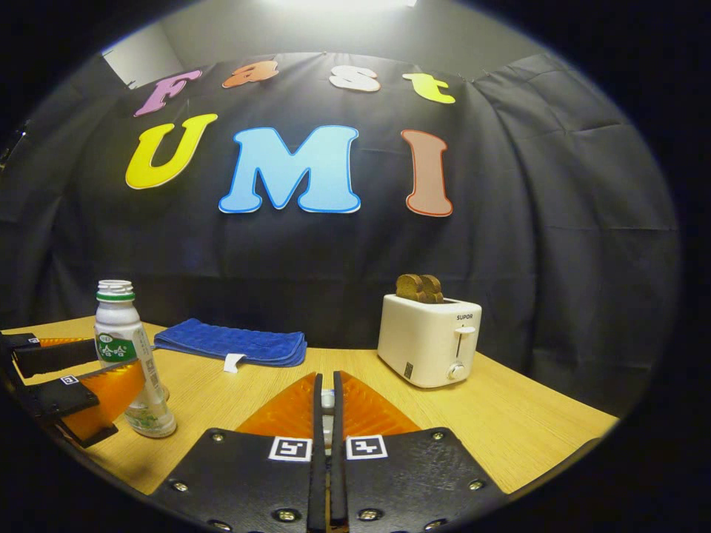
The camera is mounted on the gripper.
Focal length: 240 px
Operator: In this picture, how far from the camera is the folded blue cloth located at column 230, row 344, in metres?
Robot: 0.419 m
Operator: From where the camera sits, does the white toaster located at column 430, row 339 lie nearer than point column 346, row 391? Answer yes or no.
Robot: no
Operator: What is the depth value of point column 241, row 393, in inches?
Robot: 11.0 in
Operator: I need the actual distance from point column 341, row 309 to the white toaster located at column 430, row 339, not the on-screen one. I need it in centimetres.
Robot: 27.9 cm
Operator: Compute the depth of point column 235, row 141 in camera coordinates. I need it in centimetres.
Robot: 53.3 cm
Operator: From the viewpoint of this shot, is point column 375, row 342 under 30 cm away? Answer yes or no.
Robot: no
